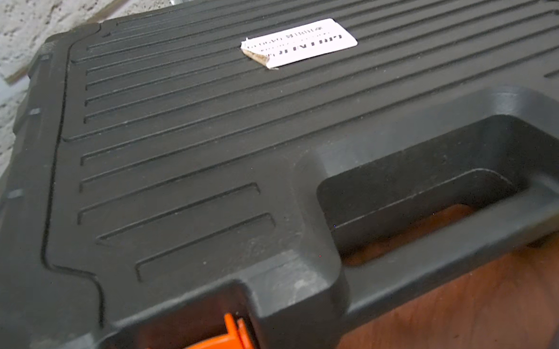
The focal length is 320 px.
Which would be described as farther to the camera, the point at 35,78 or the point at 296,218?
the point at 35,78

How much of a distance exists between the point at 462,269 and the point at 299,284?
80 mm

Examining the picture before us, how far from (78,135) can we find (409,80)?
6.56 inches

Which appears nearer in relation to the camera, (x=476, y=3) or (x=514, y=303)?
(x=514, y=303)

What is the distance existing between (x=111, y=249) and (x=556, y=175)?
187 mm

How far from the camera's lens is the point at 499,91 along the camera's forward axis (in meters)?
0.152

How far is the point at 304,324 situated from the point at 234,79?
13.4 cm

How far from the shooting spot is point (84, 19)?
1.046ft

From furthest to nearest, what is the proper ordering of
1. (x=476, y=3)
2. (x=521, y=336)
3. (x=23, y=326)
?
(x=476, y=3) > (x=521, y=336) > (x=23, y=326)

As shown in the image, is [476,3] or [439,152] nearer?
[439,152]

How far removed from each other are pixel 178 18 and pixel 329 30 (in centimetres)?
11.8

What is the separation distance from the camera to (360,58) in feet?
0.628

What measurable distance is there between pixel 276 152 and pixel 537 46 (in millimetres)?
158

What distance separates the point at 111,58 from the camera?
0.747 feet

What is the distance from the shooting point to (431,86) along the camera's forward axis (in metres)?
0.162

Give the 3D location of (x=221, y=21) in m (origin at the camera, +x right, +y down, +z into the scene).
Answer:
(-0.040, -0.101, 0.251)

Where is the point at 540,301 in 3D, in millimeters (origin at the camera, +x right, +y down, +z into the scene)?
(137, 62, 151)

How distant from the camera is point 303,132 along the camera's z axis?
150 mm

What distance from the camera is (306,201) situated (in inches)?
4.84

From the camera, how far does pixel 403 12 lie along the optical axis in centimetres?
22.6

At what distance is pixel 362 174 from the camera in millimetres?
140

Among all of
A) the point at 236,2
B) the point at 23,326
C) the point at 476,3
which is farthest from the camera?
the point at 236,2

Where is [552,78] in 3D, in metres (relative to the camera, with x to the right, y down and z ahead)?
(0.132, -0.043, 0.151)
